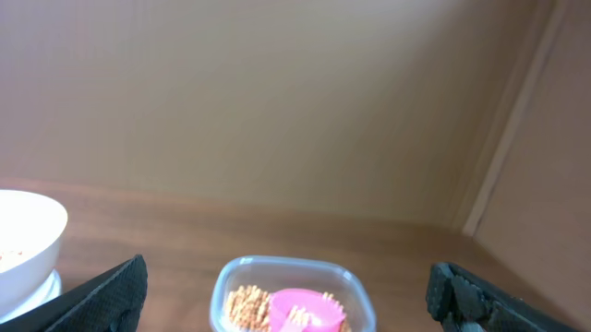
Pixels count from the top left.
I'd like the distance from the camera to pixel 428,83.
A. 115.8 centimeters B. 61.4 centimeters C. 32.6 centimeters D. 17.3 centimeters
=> B
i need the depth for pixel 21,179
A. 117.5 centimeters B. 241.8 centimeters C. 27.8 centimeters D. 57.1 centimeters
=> D
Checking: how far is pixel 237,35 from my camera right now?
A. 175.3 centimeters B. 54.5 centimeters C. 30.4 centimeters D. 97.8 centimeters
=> B
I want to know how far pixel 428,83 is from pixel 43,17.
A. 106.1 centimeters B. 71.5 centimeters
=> B
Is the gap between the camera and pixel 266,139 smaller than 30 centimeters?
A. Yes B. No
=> B
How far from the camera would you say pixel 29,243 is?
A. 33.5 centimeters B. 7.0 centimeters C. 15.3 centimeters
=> A
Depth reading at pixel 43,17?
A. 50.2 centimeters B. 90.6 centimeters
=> A
